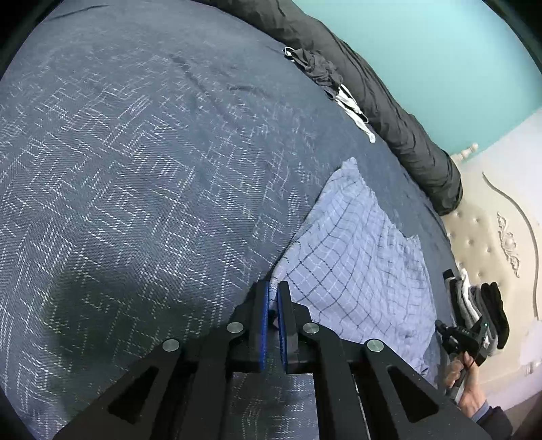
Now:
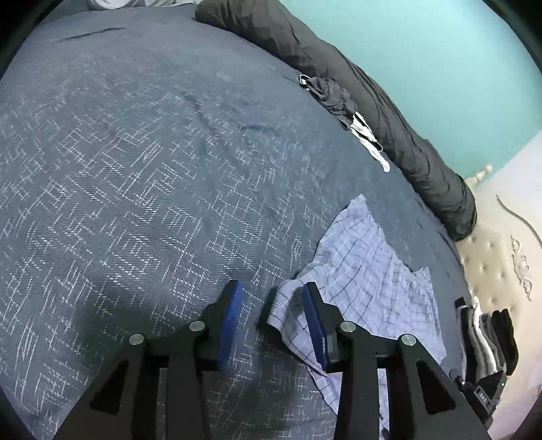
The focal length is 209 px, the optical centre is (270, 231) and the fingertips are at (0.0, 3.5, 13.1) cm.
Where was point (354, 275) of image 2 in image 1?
[353, 233]
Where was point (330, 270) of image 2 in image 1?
[328, 228]
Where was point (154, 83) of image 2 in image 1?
[140, 47]
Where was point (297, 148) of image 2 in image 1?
[287, 110]
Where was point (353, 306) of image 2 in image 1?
[358, 265]
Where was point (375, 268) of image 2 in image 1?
[371, 229]
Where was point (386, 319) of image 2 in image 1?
[386, 282]
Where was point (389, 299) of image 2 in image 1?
[386, 261]
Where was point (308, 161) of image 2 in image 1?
[298, 123]
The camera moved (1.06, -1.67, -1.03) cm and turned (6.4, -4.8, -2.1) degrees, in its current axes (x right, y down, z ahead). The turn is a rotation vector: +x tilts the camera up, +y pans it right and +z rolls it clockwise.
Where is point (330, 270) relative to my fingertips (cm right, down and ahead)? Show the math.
Same point in image 1: (328, 228)
Lens distortion: small
Without the rotation = (328, 228) rotated by (-6.4, 4.8, 2.1) degrees = (347, 254)
Parallax in x = 347 - 330 = 17 px
Pixels from centre = 347 - 270 = 77 px
Depth = (focal length × move right - pixels from centre × move ahead) / parallax = (209 × 1.06 - 77 × (-1.03)) / 17 = (221.54 - (-79.31)) / 17 = 300.85 / 17 = 17.7 cm
Right of the camera ≈ 5.3 cm
Down from the camera ≈ 3.4 cm
Offset = (right, down, depth) - fingertips = (5.3, 3.4, 17.7) - (0.0, 3.5, 13.1) = (5.3, -0.1, 4.6) cm
Would closing now pinch that exact spot? no
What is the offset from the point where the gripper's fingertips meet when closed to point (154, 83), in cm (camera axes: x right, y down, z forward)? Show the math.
Same point in image 1: (140, 47)
Lens distortion: too large to triangulate
Estimated depth ≈ 15.1 cm
Right of the camera ≈ -12.1 cm
Down from the camera ≈ -15.5 cm
Offset = (right, down, depth) - fingertips = (-12.1, -15.5, 15.1) - (0.0, 3.5, 13.1) = (-12.1, -19.0, 2.0) cm
Would closing now pinch that exact spot? no
